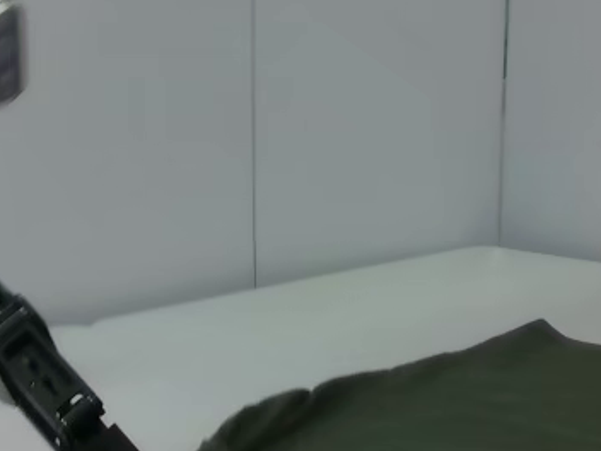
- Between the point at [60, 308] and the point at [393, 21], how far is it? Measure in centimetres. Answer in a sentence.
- Between the point at [393, 21] and the point at [60, 308], the distance is 52.0 centimetres.
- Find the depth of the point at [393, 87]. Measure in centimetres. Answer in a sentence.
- The point at [393, 87] appears at a camera distance of 122.9 centimetres.
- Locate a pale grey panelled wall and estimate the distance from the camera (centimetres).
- [352, 26], 117.1 centimetres
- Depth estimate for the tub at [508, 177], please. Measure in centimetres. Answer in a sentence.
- I'd need a view that shows the tub, and this one doesn't.
